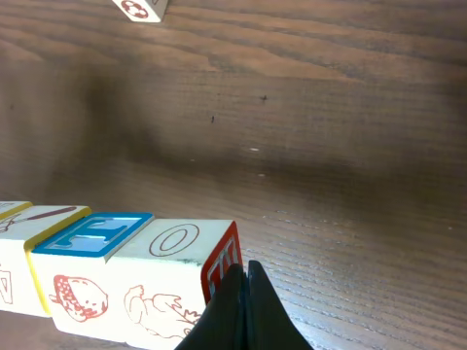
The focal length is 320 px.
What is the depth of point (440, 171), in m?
0.173
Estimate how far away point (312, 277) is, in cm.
18.3
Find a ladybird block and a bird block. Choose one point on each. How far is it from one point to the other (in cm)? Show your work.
Ladybird block: at (71, 256), depth ~ 9.7 cm
Bird block: at (179, 254), depth ~ 9.1 cm
Difference in the image plane ~ 3.5 cm
Depth difference = 9.7 - 9.1 = 0.6 cm
Straight-line distance = sqrt(difference in the image plane**2 + depth difference**2) = sqrt(3.5**2 + 0.6**2) = 3.6 cm
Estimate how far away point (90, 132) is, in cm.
25.9
